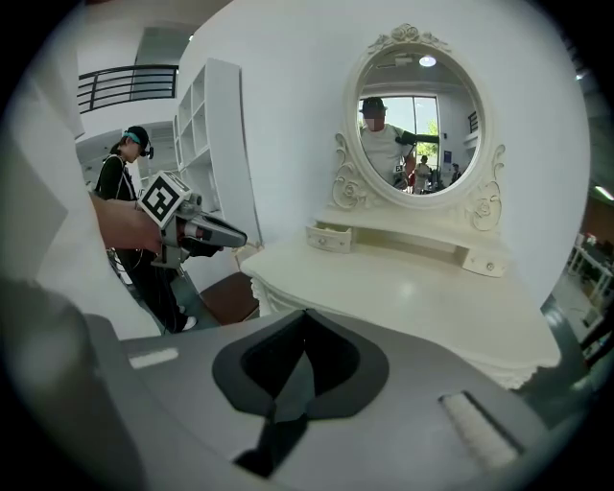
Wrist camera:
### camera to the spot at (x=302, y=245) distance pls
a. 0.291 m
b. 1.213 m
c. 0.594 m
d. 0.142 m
c. 0.594 m

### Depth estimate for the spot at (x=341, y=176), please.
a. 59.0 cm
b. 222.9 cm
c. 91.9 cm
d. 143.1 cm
a. 59.0 cm

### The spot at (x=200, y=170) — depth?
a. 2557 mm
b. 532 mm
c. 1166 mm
c. 1166 mm

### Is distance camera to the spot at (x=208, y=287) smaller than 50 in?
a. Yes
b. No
a. Yes

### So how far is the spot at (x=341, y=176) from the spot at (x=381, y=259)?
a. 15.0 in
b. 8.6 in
a. 15.0 in

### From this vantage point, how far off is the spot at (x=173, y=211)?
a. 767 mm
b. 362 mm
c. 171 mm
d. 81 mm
c. 171 mm

